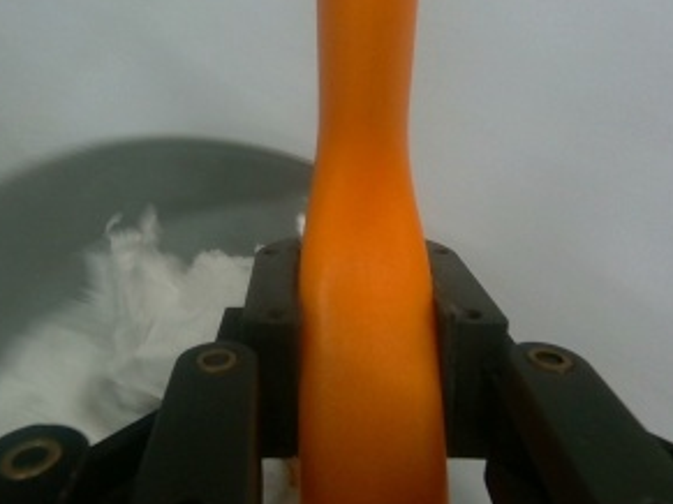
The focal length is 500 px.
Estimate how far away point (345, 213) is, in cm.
9.2
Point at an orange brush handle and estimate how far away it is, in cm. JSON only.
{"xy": [373, 454], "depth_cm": 7.1}
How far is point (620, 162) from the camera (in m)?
0.16
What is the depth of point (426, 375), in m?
0.08
